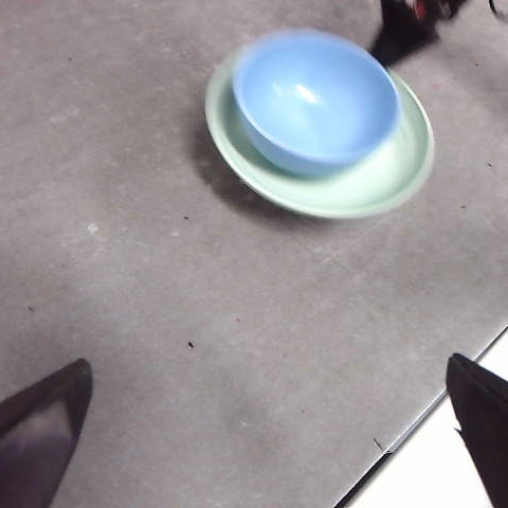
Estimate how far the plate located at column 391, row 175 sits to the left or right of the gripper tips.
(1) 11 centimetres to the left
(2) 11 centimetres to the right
2
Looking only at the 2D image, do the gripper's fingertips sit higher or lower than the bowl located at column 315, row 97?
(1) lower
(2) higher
1
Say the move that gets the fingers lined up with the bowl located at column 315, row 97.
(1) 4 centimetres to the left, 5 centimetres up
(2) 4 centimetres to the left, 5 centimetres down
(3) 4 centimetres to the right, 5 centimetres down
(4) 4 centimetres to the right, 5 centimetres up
4
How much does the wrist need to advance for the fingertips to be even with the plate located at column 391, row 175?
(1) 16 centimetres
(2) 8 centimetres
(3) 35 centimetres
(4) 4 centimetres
3
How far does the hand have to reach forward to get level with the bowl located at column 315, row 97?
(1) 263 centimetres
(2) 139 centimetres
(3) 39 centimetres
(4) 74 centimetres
3
